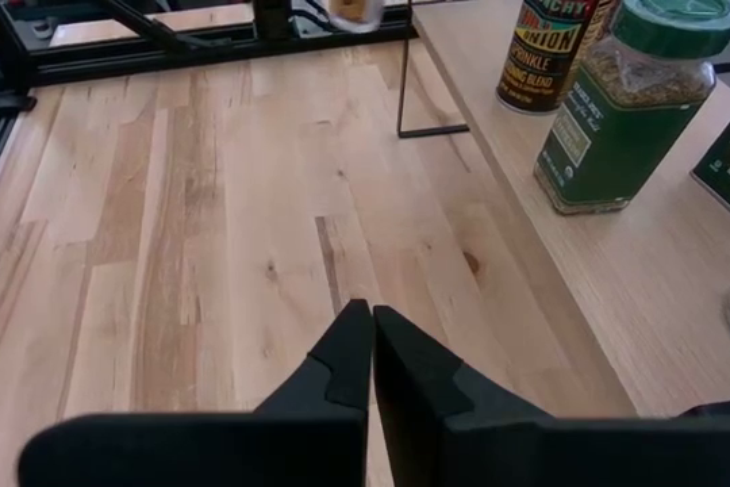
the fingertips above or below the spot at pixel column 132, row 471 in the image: above
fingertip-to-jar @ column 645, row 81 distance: 17.0cm
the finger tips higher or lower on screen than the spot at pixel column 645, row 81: lower
